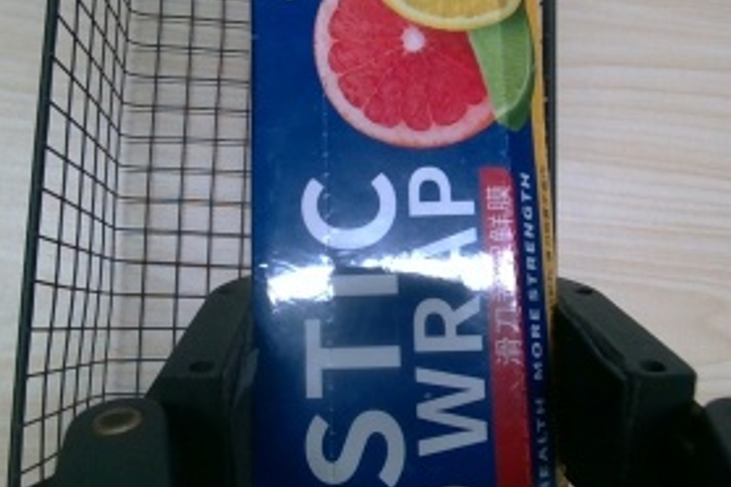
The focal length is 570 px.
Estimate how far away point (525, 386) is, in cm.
7.7
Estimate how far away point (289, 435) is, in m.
0.076
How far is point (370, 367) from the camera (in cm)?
7.7
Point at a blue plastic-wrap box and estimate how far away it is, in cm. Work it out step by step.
Location: (396, 323)
Edge pixels: (252, 282), (554, 282)
Apparent span = 554 - 252 = 302 px
Real span ≈ 4.3 cm
Distance = focal length * real span / apparent span = 570 * 4.3 / 302 = 8.1 cm
